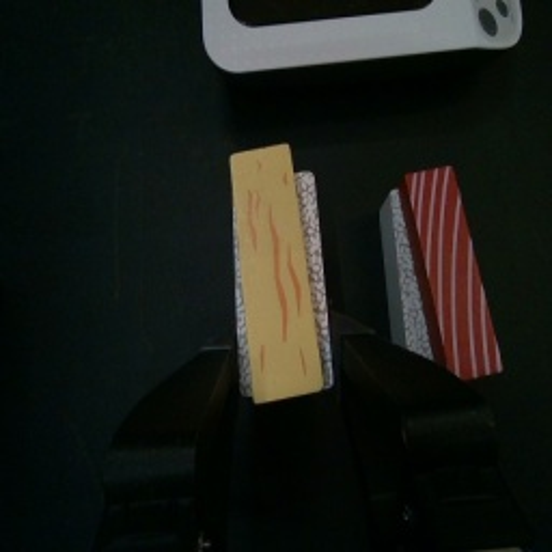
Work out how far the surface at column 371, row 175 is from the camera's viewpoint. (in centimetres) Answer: 17.8 centimetres
